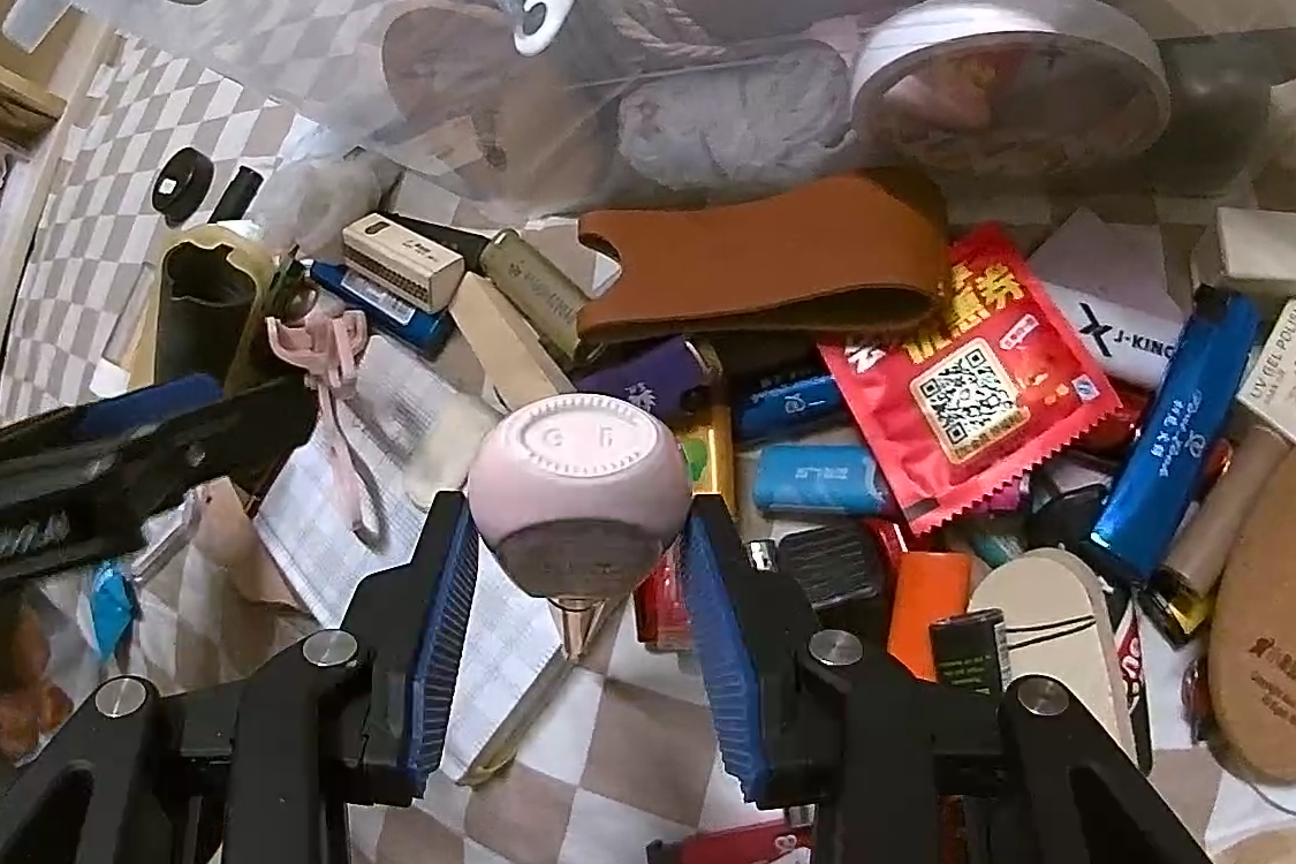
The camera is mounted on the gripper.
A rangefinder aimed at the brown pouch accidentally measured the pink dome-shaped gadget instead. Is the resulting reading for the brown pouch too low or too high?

too low

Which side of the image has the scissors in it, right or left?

left

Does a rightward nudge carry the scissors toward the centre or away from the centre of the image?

toward the centre

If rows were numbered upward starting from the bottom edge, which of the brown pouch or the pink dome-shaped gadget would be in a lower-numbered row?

the pink dome-shaped gadget

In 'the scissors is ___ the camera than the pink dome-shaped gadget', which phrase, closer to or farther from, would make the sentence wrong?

closer to

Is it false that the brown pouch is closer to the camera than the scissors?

no

